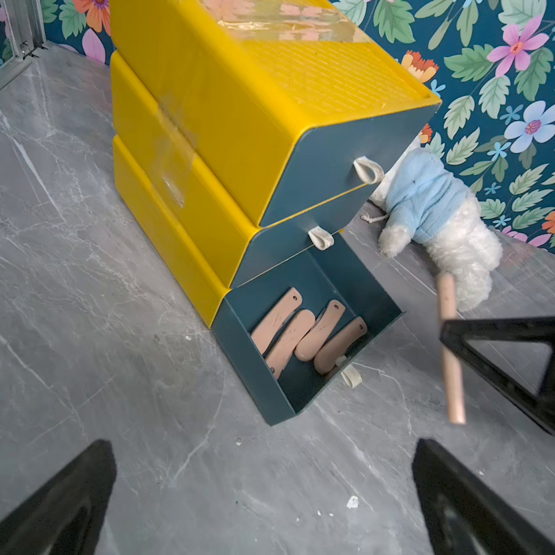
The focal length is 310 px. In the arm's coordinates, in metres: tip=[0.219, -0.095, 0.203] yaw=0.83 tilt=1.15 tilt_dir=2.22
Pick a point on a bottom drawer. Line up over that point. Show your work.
Bottom drawer: at (363, 283)
Spot straight below the gripper: (178, 501)
Gap right in the picture ≈ 0.184 m
Gap up in the picture ≈ 0.213 m
Picture right, in the arm's axes = (cos(yaw), sin(yaw)) = (cos(0.83), sin(0.83)) = (0.675, 0.738)
Picture up, in the arm's axes = (-sin(yaw), cos(yaw)) = (-0.738, 0.675)
Move = gap right × picture right + gap up × picture up = 0.184 × (0.675, 0.738) + 0.213 × (-0.738, 0.675) = (-0.033, 0.280) m
Target = tip + move = (0.219, -0.095) + (-0.033, 0.280) = (0.186, 0.185) m
Length of the move = √((-0.033)² + 0.280²) = 0.282 m
Already lined up (within 0.02 m)? 0.282 ≥ 0.02, so no
